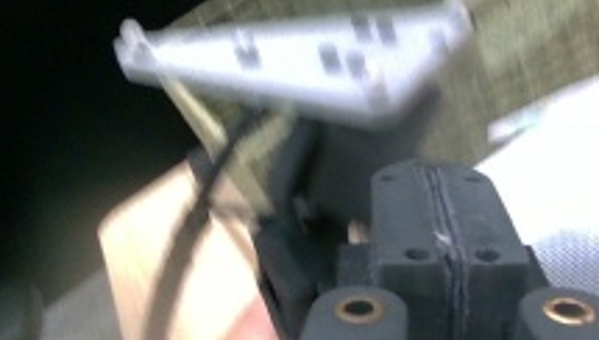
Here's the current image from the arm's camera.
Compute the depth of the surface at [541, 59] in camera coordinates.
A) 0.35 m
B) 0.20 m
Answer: A) 0.35 m
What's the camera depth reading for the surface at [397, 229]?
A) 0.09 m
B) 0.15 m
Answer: A) 0.09 m
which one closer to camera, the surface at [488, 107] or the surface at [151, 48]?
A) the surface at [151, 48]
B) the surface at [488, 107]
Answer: A) the surface at [151, 48]
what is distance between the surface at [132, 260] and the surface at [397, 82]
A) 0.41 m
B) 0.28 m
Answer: A) 0.41 m
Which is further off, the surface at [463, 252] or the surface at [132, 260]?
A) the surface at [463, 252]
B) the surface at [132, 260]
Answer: B) the surface at [132, 260]
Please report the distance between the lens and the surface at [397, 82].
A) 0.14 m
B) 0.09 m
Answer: A) 0.14 m
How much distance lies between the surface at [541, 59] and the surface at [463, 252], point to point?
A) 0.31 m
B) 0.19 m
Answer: A) 0.31 m
